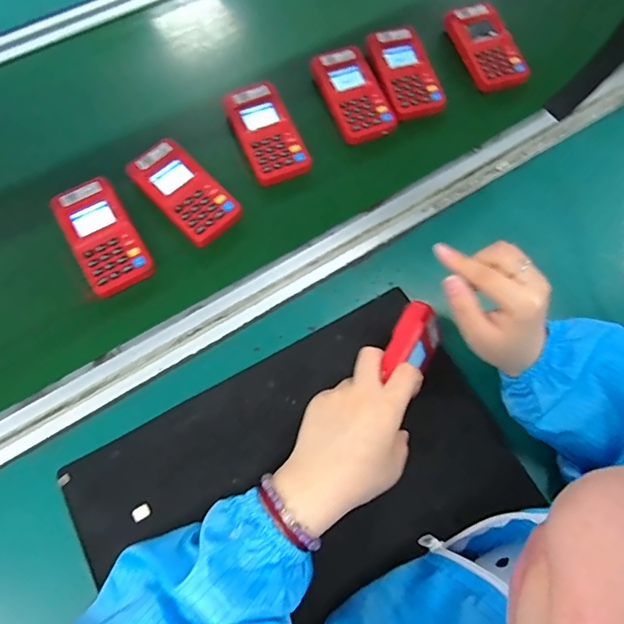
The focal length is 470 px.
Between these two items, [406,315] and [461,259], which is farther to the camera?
[406,315]

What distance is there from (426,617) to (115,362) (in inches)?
12.81

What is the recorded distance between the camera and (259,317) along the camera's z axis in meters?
0.457

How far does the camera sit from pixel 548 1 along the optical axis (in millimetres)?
805

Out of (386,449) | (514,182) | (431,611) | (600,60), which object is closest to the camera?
(431,611)

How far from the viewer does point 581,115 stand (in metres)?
0.567

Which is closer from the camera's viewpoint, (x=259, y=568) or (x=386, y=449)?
(x=259, y=568)

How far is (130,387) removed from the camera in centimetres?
43.1

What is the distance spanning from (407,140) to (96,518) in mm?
495

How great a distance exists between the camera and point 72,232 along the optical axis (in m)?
0.468

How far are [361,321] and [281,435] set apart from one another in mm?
132

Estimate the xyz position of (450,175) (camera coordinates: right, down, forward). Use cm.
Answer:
(15.9, -15.7, 54.3)

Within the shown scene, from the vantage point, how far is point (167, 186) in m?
0.492

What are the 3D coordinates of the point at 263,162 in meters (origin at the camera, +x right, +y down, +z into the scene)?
(-0.053, -0.164, 0.511)

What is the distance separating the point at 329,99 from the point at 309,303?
253 millimetres

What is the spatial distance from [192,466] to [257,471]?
56 millimetres

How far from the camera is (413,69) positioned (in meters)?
0.558

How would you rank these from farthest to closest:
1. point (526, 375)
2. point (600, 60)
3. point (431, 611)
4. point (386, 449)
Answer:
point (600, 60) > point (526, 375) > point (386, 449) > point (431, 611)

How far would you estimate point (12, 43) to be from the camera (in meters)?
0.616

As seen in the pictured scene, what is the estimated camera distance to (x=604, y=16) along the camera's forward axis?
77.6 centimetres

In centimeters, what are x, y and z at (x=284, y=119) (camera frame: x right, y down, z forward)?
(-3.1, -21.7, 52.5)

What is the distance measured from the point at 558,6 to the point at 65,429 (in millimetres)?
972

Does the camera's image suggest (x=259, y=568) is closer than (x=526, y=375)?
Yes
